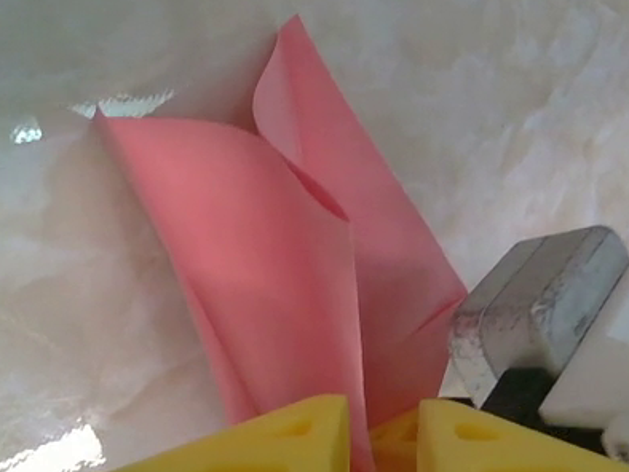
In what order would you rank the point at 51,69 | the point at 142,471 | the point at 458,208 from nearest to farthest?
1. the point at 142,471
2. the point at 51,69
3. the point at 458,208

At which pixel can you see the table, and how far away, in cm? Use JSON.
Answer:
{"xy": [551, 3], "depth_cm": 25.3}

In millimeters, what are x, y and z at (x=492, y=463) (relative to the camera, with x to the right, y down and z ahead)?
(20, 26, 71)

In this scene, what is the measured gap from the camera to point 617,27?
0.962 feet

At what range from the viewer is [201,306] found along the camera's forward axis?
0.160 meters

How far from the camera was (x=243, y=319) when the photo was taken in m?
0.158

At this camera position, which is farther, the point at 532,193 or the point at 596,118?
the point at 596,118

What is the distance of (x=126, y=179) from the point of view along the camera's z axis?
15.1 cm

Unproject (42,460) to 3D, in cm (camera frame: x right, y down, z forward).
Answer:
(-6.1, 5.0, 15.1)

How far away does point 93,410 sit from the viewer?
0.156 meters

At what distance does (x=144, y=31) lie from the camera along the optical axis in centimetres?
14.7

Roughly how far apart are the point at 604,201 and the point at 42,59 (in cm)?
27.2

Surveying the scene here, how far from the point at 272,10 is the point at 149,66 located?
0.039 metres

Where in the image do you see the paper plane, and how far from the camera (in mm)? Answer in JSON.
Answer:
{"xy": [272, 243], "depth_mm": 155}

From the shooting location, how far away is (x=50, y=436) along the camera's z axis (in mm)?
151

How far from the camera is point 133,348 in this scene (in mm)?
160

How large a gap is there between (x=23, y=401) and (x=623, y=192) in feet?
0.981

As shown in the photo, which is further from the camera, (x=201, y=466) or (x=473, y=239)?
(x=473, y=239)

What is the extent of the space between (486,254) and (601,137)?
0.106 meters
